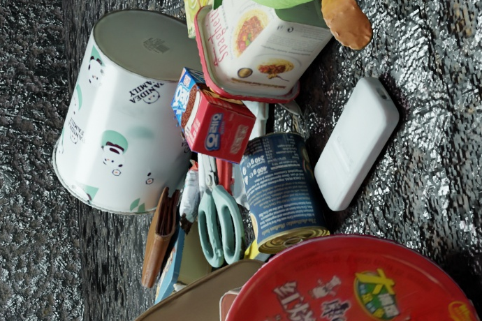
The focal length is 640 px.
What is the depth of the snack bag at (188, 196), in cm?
90.1
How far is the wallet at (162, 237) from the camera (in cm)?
96.0
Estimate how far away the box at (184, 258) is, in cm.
93.9
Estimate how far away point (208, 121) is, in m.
0.71
